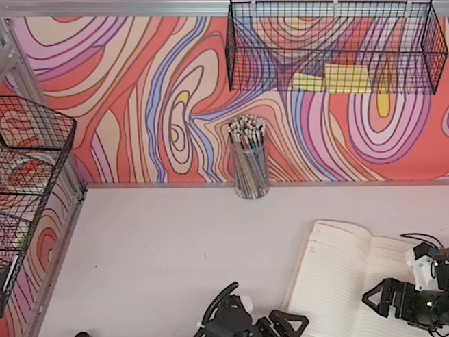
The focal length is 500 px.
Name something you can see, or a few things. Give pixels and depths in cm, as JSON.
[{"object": "metal pen cup", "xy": [248, 143], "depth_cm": 107.7}]
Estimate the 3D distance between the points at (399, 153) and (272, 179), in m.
0.317
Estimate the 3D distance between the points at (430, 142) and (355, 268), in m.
0.384
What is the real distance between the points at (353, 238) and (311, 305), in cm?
19.4
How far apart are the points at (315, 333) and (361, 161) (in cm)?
48.0
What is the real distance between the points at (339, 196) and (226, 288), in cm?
56.1
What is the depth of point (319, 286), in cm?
98.9
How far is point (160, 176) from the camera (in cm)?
124.0
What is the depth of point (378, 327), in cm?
95.4
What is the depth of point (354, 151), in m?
1.202
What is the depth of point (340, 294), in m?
0.977
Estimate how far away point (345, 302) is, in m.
0.969
